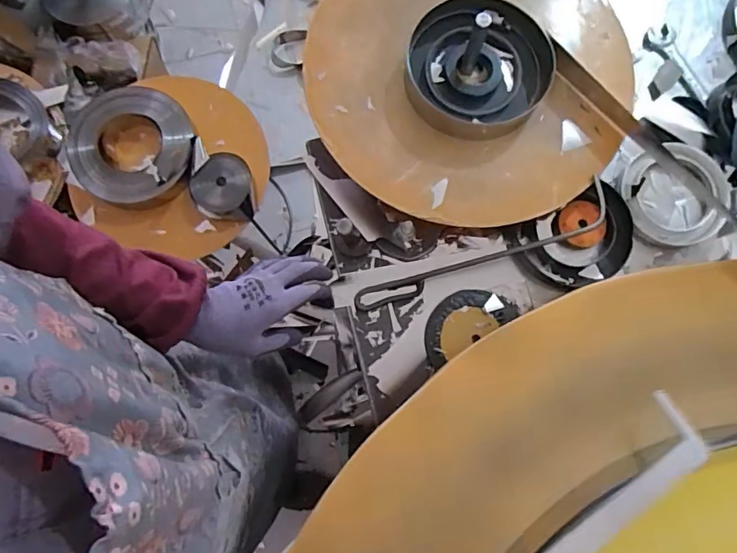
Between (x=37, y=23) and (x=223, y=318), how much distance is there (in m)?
1.303

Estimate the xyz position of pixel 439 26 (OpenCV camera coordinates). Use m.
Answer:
(0.085, -0.299, 0.594)

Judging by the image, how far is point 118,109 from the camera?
37.47 inches

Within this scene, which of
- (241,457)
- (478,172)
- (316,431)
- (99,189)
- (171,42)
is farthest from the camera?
(171,42)

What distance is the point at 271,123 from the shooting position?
1.432 meters

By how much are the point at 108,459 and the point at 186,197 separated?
80.3 cm

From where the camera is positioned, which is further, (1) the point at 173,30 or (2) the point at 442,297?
(1) the point at 173,30

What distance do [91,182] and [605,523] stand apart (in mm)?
924

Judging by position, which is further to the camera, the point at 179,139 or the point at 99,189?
the point at 179,139

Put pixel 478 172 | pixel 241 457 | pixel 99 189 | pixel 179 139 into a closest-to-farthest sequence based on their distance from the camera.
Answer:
pixel 241 457
pixel 478 172
pixel 99 189
pixel 179 139

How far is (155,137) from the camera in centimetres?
100.2

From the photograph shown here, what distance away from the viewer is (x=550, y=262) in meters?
0.615

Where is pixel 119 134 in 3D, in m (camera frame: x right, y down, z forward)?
(-0.485, -0.276, 0.969)

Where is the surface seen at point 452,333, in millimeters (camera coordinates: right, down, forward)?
(104, 71, 616)

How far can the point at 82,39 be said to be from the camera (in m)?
1.257

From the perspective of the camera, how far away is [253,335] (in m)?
0.488

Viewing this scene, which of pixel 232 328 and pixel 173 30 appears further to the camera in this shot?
pixel 173 30

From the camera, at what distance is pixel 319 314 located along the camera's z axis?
1360mm

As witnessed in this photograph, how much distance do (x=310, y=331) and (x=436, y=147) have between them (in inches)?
32.77

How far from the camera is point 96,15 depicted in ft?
4.425

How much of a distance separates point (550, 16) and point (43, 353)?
0.655 metres

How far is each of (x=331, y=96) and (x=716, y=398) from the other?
21.45 inches

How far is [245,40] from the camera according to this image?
1516 millimetres
